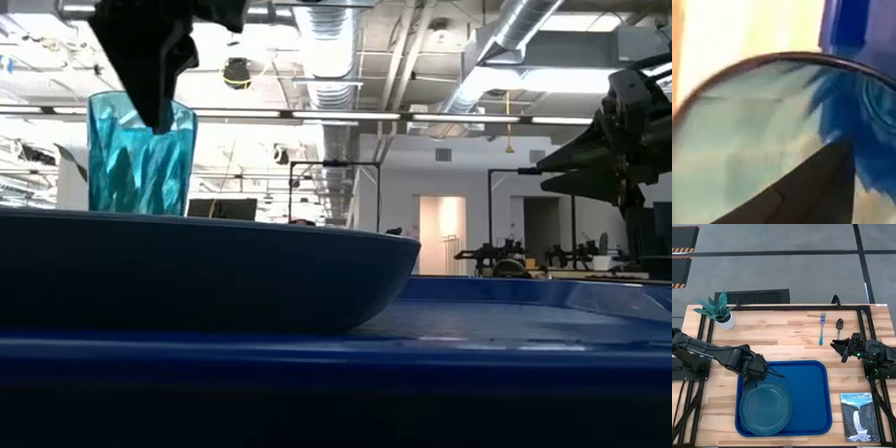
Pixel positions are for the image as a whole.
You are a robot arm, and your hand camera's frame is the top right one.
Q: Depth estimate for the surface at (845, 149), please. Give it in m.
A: 0.097 m
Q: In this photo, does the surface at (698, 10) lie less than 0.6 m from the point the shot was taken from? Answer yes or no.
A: yes
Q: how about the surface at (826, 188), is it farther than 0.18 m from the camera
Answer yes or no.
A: no
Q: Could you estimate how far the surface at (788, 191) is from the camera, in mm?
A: 76 mm
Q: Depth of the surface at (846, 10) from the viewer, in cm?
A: 24.0 cm
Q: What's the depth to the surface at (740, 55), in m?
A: 0.289 m
